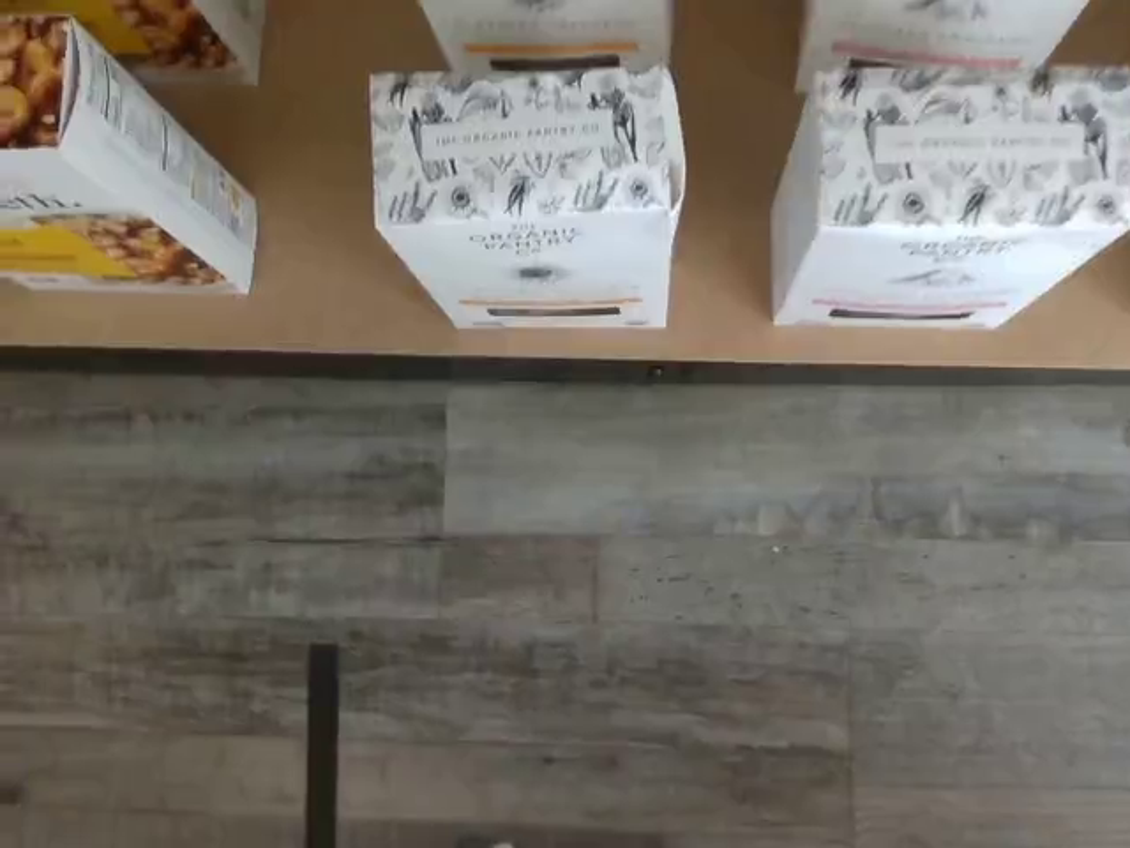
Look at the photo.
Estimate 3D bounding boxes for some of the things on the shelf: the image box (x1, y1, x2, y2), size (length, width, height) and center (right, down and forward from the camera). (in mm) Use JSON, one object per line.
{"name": "white patterned box", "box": [371, 67, 685, 329], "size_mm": [121, 63, 192], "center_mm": [-9, -93, 511]}

